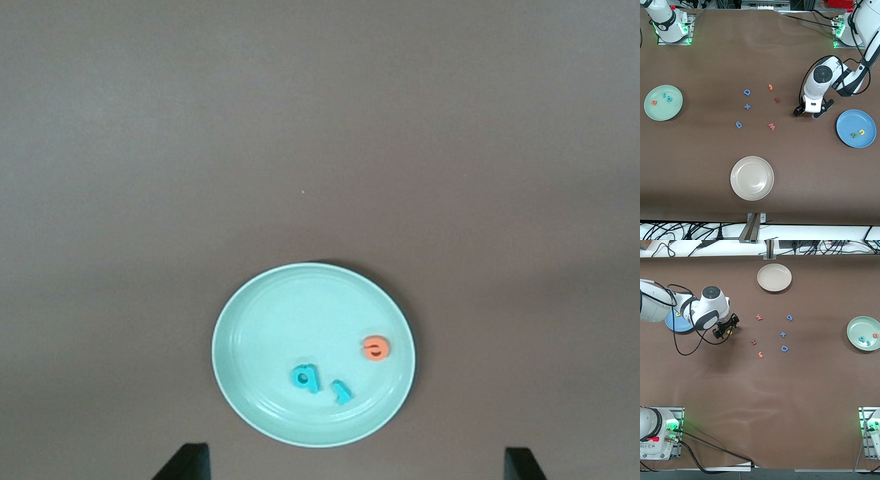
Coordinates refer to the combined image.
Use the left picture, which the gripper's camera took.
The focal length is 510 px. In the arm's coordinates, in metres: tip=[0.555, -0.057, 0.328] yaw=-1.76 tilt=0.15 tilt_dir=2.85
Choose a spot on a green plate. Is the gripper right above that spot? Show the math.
Green plate: pixel (255, 352)
Going straight down, the gripper lands at: (385, 246)
Error right in the image ≈ -0.133 m
Error up in the image ≈ -0.108 m
Image right, in the arm's axes = (cos(yaw), sin(yaw)) = (cos(-1.76), sin(-1.76)) = (-0.188, -0.982)
Image up, in the arm's axes = (-sin(yaw), cos(yaw)) = (0.982, -0.188)
Move = error right * image right + error up * image up = -0.133 * (-0.188, -0.982) + (-0.108) * (0.982, -0.188) = (-0.081, 0.151) m
Target = tip + move = (0.555, -0.057) + (-0.081, 0.151) = (0.474, 0.094) m
Distance to move = sqrt((-0.081)^2 + 0.151^2) = 0.171 m
Lined up (within 0.02 m)? 0.171 >= 0.02, so no
